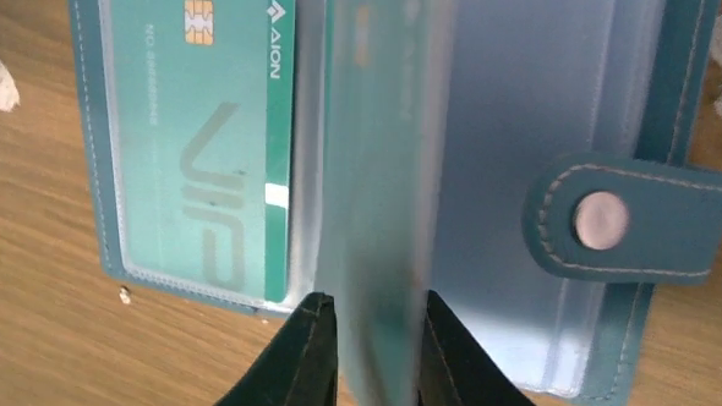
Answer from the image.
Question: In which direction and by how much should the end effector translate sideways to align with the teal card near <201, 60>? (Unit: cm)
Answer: left 4.3 centimetres

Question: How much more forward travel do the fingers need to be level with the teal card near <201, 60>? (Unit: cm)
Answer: 4.8 centimetres

